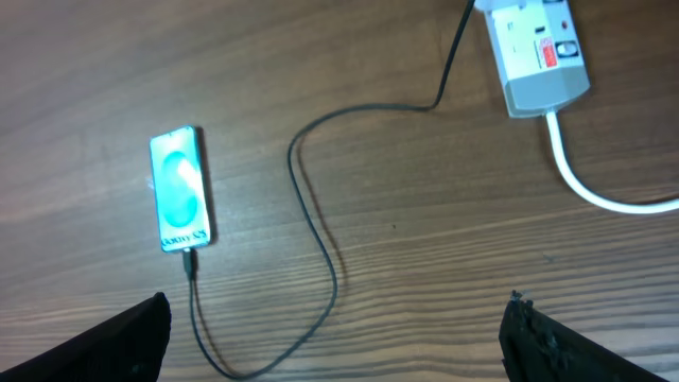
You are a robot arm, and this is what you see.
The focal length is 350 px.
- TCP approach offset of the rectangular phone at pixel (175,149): 328 mm.
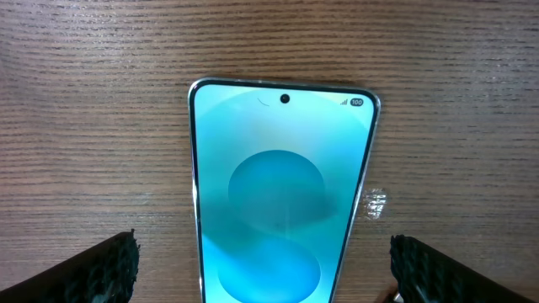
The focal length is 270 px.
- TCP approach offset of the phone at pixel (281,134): 29 mm.
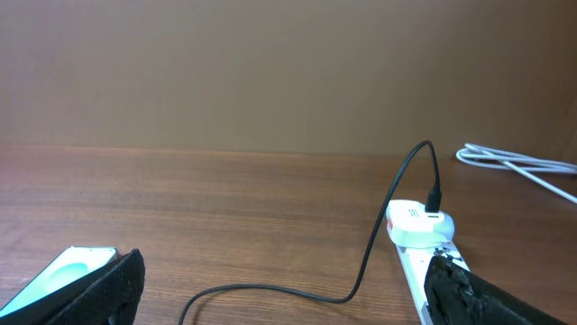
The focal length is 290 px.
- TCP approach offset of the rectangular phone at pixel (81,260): 187 mm.
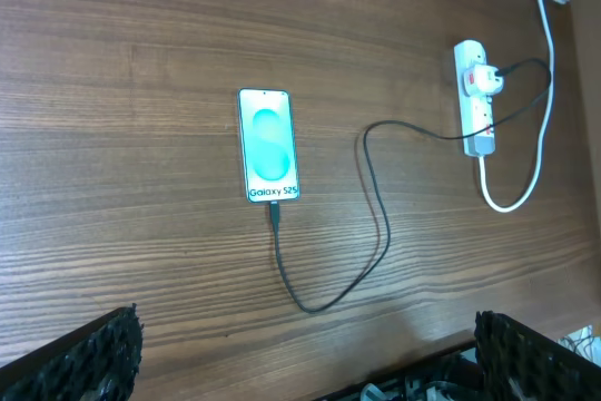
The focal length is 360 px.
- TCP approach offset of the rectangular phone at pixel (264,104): 404 mm.
